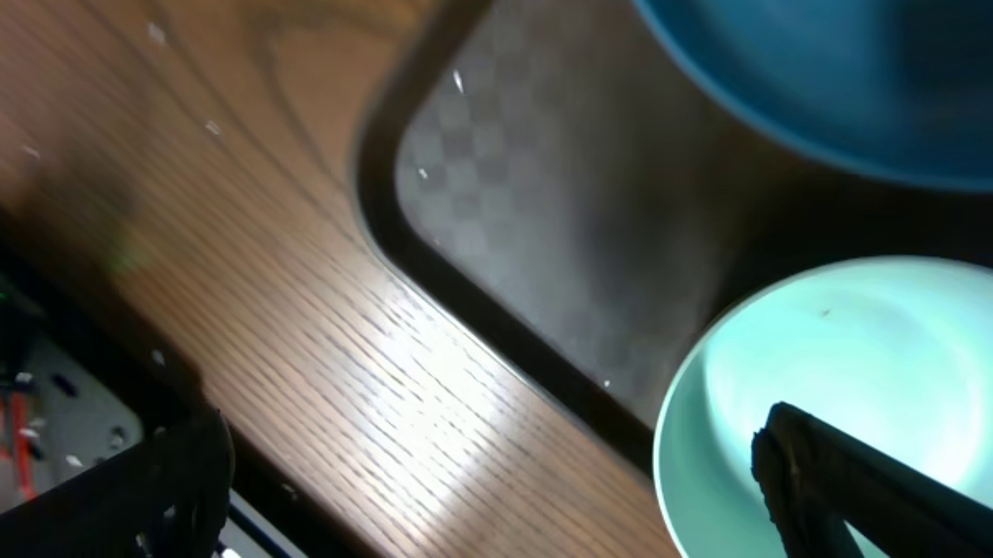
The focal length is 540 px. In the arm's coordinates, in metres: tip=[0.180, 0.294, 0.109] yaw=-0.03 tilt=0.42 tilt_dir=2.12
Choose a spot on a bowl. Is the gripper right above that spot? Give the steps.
Bowl: at (874, 341)
Where the gripper would land: (558, 323)
Offset right in the picture ~ 0.108 m
Offset up in the picture ~ -0.001 m
Picture right, in the arm's axes = (cos(yaw), sin(yaw)) = (cos(-0.03), sin(-0.03)) = (1.000, -0.030)
Picture up, in the arm's axes = (-sin(yaw), cos(yaw)) = (0.030, 1.000)
Move = offset right * picture right + offset up * picture up = 0.108 * (1.000, -0.030) + (-0.001) * (0.030, 1.000) = (0.108, -0.004) m
New position = tip + move = (0.180, 0.294) + (0.108, -0.004) = (0.288, 0.290) m
Distance to move = sqrt(0.108**2 + (-0.004)**2) = 0.108 m
Lined up (within 0.02 m)? 0.108 >= 0.02, so no
